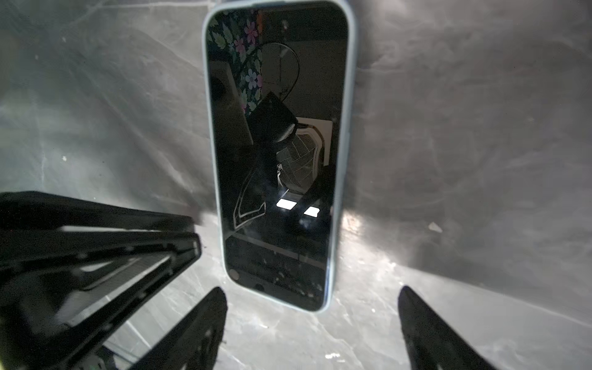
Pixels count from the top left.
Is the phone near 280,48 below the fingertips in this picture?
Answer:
no
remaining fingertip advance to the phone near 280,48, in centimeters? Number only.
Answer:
4.8
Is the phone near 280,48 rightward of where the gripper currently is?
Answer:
no
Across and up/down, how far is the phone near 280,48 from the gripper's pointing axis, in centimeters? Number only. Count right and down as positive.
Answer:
[-1.1, -9.5]
